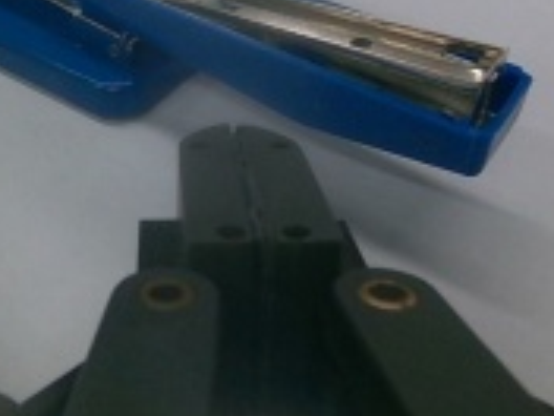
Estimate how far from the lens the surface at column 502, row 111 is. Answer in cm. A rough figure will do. around 14 centimeters
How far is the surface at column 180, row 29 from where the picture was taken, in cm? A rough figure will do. around 16 centimeters
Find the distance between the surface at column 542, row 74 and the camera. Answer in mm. around 197 millimeters
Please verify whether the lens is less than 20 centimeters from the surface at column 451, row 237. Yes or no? yes
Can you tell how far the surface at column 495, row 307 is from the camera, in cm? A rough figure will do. around 15 centimeters
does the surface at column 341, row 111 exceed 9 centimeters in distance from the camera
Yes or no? yes
